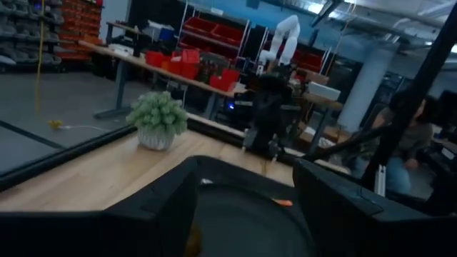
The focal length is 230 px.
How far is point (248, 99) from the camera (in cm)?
62.7
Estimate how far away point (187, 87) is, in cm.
277.4
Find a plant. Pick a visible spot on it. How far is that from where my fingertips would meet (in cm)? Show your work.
Where the fingertips would meet: pixel (251, 171), depth ≈ 11.0 cm
Plant: pixel (158, 115), depth ≈ 54.3 cm
Ahead = object depth - fingertip depth = 54.3 - 11.0 = 43.3 cm
Right of the fingertips ≈ -17.9 cm
Down from the fingertips ≈ -5.6 cm
Distance = √(ahead² + right² + down²) = √(43.3² + (-17.9)² + (-5.6)²) = 47.2 cm
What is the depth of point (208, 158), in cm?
58.9
